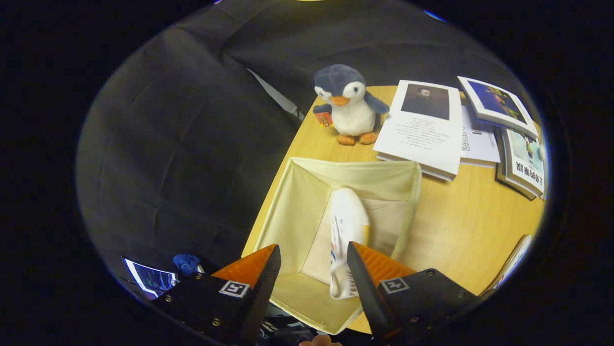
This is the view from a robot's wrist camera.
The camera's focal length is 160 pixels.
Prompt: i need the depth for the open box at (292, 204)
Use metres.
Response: 0.284 m.

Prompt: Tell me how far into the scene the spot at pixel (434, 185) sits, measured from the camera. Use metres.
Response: 0.257 m.

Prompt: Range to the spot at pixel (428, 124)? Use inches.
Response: 9.8 in.

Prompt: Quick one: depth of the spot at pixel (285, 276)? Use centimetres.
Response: 28.2 cm.

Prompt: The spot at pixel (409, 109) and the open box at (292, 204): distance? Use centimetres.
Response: 34.6 cm.

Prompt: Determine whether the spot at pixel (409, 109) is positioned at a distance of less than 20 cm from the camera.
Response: No.

